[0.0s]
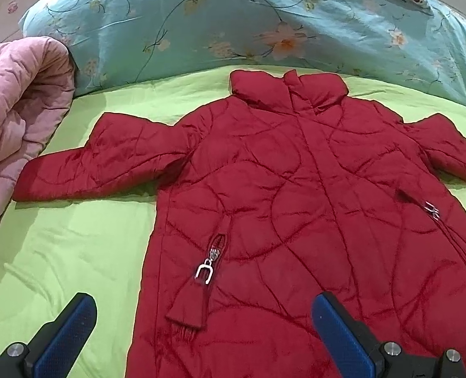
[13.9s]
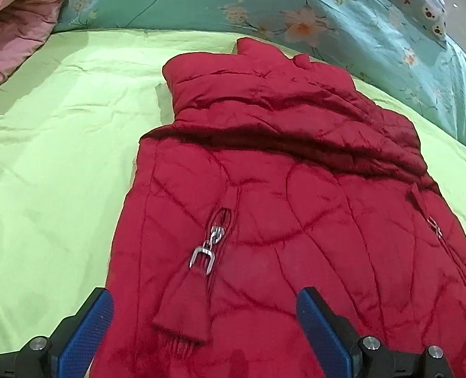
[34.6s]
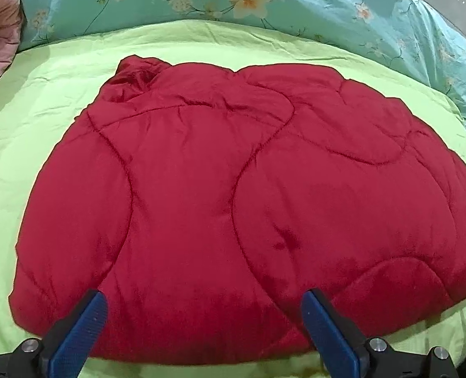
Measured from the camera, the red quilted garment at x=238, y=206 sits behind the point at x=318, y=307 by 5.4 cm.
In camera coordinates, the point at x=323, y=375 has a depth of 17.1 cm.
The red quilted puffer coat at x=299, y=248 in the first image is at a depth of 28.5 cm.
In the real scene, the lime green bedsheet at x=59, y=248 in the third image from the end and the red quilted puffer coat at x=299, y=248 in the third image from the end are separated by 35.3 cm, point to point.
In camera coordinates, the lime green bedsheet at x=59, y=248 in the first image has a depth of 32.8 cm.
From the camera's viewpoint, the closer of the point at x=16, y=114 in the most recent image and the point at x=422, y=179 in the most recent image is the point at x=422, y=179 in the most recent image.
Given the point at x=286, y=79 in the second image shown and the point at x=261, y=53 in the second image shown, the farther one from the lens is the point at x=261, y=53 in the second image shown.
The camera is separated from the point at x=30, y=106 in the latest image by 32.9 cm.
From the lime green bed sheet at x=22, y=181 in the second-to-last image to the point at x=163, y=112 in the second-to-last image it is 21.3 cm.
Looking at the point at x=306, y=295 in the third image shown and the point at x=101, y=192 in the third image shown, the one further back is the point at x=101, y=192 in the third image shown.
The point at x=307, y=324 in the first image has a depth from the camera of 22.3 cm.
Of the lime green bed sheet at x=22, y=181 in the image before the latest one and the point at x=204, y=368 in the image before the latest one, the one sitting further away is the lime green bed sheet at x=22, y=181 in the image before the latest one.
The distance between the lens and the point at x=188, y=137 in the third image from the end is 39.3 cm.
